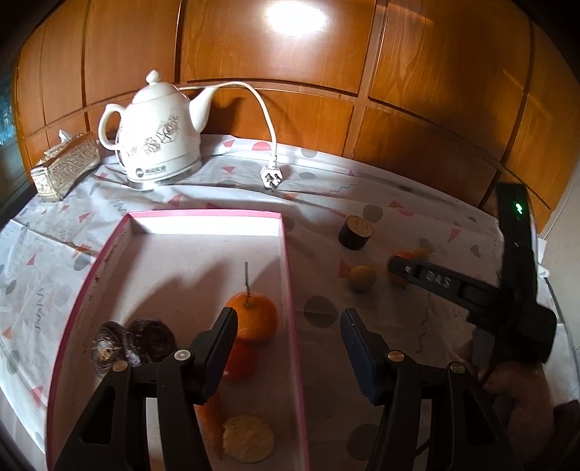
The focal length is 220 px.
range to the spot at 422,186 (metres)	0.398
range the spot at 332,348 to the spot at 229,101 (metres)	0.452
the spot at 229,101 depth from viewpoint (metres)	0.360
